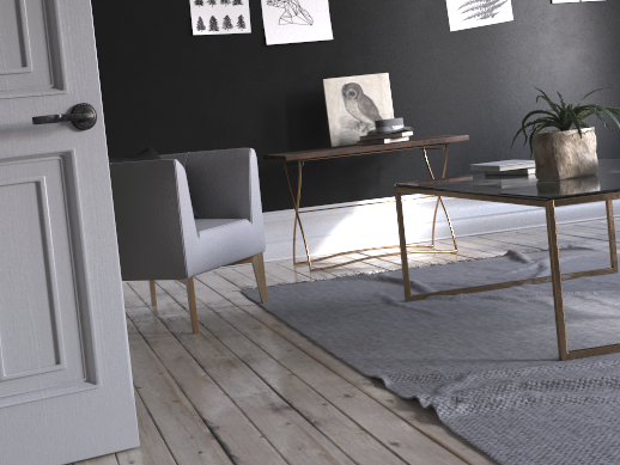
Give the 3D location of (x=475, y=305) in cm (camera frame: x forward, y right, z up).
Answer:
(487, 73, -32)

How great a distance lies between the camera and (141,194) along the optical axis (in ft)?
15.6

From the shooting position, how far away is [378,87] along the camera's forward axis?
689 centimetres

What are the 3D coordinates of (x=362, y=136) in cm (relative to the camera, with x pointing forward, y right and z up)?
(664, 32, 60)

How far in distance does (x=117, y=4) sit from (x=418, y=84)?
2101 millimetres

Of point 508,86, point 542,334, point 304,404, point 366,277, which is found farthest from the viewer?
point 508,86

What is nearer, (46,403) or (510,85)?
(46,403)

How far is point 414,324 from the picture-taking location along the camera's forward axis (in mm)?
4561

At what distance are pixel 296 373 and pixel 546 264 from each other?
7.50ft

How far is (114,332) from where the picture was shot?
3.07 meters

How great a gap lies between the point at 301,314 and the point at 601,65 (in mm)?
3697

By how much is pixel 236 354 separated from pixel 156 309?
138 centimetres

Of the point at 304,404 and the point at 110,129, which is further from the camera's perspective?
the point at 110,129

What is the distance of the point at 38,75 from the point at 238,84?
4.05 meters

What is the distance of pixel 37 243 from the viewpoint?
2960 millimetres

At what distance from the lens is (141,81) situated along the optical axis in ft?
22.2

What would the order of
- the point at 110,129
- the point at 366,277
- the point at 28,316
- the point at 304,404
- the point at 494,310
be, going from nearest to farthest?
1. the point at 28,316
2. the point at 304,404
3. the point at 494,310
4. the point at 366,277
5. the point at 110,129

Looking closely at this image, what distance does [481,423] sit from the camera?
3099 mm

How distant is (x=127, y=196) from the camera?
15.8 feet

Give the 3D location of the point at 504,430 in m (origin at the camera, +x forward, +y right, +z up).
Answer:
(3.02, 0.53, -0.54)

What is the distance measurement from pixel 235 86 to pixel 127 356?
406cm

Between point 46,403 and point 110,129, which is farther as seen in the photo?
point 110,129

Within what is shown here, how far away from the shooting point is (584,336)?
13.4ft
